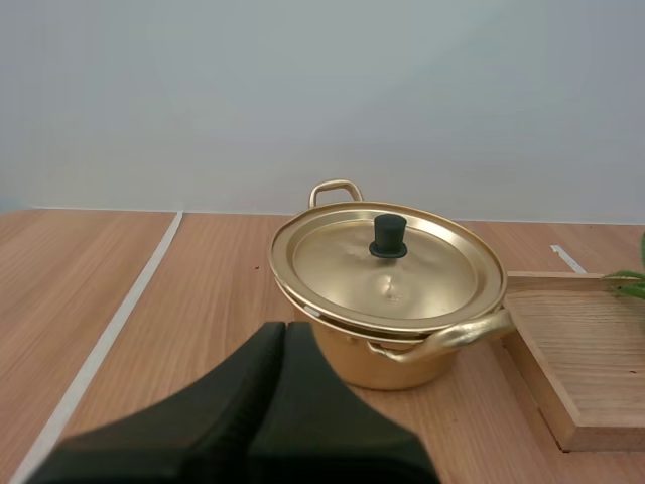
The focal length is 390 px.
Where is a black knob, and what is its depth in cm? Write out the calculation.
Position in the image: (388, 246)
Edge pixels: (388, 214), (388, 257)
Size in the image = 257 − 214 = 43 px
True size ≈ 3.1 cm
Depth = focal length × true size ÷ size in the image = 390 × 3.1 ÷ 43 = 28.1 cm
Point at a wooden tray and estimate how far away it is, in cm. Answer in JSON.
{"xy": [576, 348], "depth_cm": 30.6}
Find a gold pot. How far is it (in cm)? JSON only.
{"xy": [399, 287], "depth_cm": 25.5}
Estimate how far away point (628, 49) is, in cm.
40.7
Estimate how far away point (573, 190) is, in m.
0.491
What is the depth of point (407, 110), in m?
0.433
